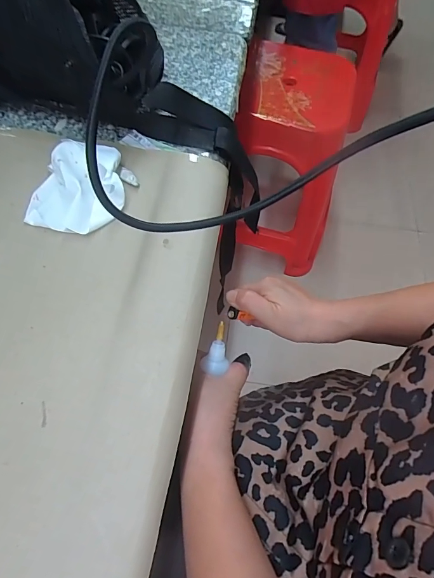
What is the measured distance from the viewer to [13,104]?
386mm

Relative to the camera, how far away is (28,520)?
210 mm

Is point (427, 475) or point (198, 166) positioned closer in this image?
point (427, 475)

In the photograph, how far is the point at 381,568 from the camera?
159mm

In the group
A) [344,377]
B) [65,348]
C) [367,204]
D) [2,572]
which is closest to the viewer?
[2,572]

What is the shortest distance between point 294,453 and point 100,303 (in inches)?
7.95

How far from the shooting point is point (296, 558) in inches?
10.57

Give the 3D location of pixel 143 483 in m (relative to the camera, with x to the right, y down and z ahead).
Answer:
(-0.045, 0.119, 0.223)

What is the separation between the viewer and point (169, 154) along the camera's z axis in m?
0.353

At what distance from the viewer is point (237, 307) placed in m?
0.374

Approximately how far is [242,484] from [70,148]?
1.072 ft

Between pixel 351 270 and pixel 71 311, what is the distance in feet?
3.962

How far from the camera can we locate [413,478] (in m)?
0.172

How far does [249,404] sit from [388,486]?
226 millimetres

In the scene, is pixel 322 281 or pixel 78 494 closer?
pixel 78 494

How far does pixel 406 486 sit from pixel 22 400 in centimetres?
23.0

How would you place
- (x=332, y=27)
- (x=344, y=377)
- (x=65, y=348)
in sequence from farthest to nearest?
(x=332, y=27)
(x=344, y=377)
(x=65, y=348)

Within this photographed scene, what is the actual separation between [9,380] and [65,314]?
0.187ft

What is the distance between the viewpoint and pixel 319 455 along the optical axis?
302 mm

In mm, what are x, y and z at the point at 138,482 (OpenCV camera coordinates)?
(-48, 118, 223)

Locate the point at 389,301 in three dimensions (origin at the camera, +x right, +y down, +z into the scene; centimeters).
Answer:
(17.0, 1.3, 36.0)

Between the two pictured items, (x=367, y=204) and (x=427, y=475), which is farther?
(x=367, y=204)

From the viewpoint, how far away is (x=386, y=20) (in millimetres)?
1272
